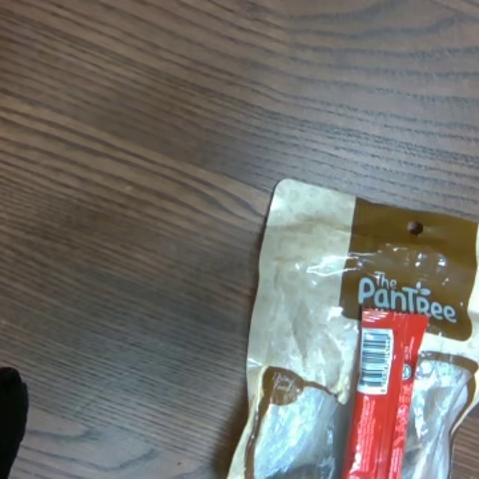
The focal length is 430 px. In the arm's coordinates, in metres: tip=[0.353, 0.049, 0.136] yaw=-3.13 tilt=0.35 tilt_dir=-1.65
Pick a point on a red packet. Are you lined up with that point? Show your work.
Red packet: at (394, 330)
Going straight down, the gripper lands at: (238, 273)
Offset right in the image ~ 0.078 m
Offset up in the image ~ -0.023 m
Image right, in the arm's axes = (cos(yaw), sin(yaw)) = (cos(-3.13), sin(-3.13)) = (-1.000, -0.012)
Image up, in the arm's axes = (-sin(yaw), cos(yaw)) = (0.012, -1.000)
Move = offset right * image right + offset up * image up = 0.078 * (-1.000, -0.012) + (-0.023) * (0.012, -1.000) = (-0.078, 0.022) m
Goal = tip + move = (0.353, 0.049) + (-0.078, 0.022) = (0.275, 0.071) m
Distance to move = sqrt((-0.078)**2 + 0.022**2) = 0.081 m
Lined up (within 0.02 m)? 0.081 >= 0.02, so no
